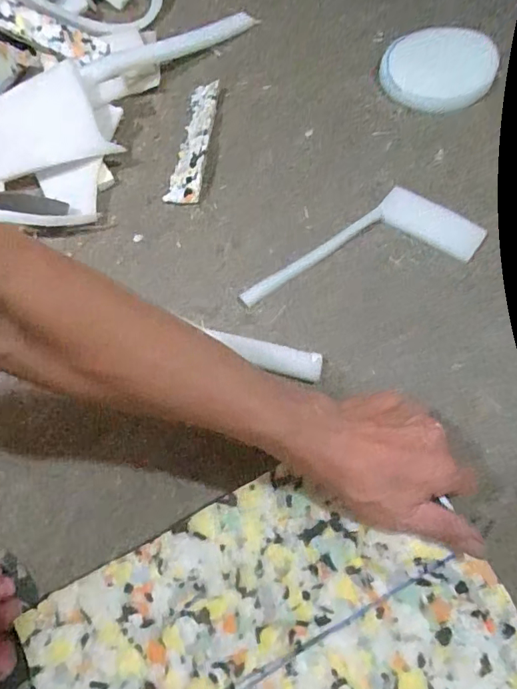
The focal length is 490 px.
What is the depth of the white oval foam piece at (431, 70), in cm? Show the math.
Edges: (378, 70), (498, 70)
Physical span ≈ 15.5 cm
Apparent span = 498 − 378 = 120 px
Distance = focal length × physical span / apparent span = 490 × 15.5 / 120 = 63.3 cm
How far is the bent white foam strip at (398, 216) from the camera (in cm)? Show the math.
Edges: (240, 295), (481, 244)
Physical span ≈ 26.7 cm
Apparent span = √((481 − 240)² + (295 − 244)²) = 246 px
Distance = focal length × physical span / apparent span = 490 × 26.7 / 246 = 53.2 cm
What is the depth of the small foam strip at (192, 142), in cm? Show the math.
Edges: (214, 81), (180, 205)
Physical span ≈ 15.7 cm
Apparent span = √((214 − 180)² + (205 − 81)²) = 129 px
Distance = focal length × physical span / apparent span = 490 × 15.7 / 129 = 59.6 cm
